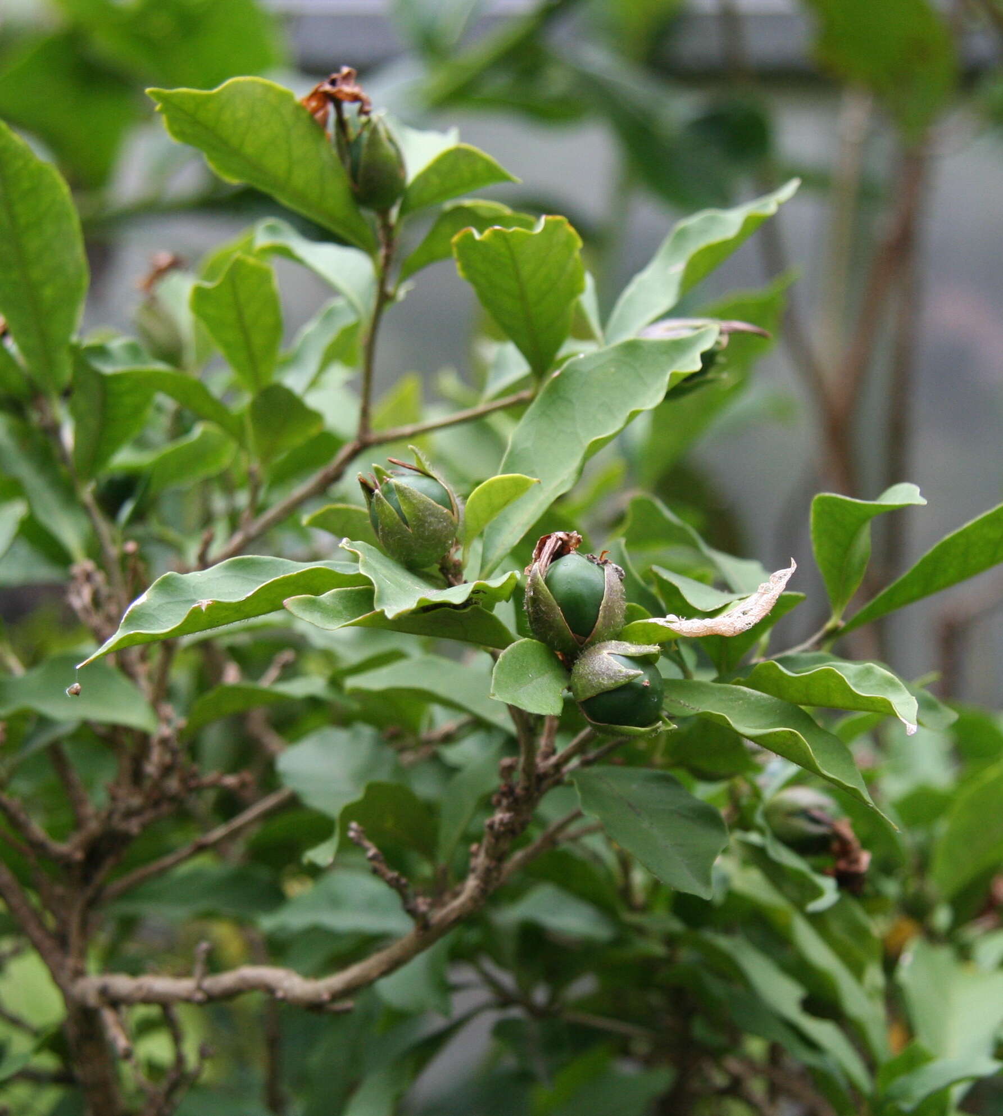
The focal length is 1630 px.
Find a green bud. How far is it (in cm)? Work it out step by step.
Location: (572, 595)
Edges: (552, 534), (588, 645)
Size in pixels = √((588 - 552)² + (645 - 534)²) = 117 px
Real size ≈ 2.5 cm
Depth = focal length × real size / size in pixels = 1630 × 2.5 / 117 = 34.8 cm
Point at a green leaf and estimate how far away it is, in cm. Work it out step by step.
Location: (221, 597)
Edges: (80, 664), (350, 566)
Size in pixels = √((350 - 80)² + (664 - 566)²) = 287 px
Real size ≈ 5.9 cm
Depth = focal length × real size / size in pixels = 1630 × 5.9 / 287 = 33.5 cm
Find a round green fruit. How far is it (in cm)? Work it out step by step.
Location: (577, 591)
Edges: (568, 555), (588, 636)
Size in pixels = √((588 - 568)² + (636 - 555)²) = 83 px
Real size ≈ 1.8 cm
Depth = focal length × real size / size in pixels = 1630 × 1.8 / 83 = 35.3 cm
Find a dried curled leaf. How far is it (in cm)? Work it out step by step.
Location: (735, 614)
Edges: (676, 634), (797, 567)
Size in pixels = √((797 - 676)² + (634 - 567)²) = 138 px
Real size ≈ 2.9 cm
Depth = focal length × real size / size in pixels = 1630 × 2.9 / 138 = 34.3 cm
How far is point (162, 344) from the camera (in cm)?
51.8
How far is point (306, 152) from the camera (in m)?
0.40
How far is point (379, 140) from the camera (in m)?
0.40
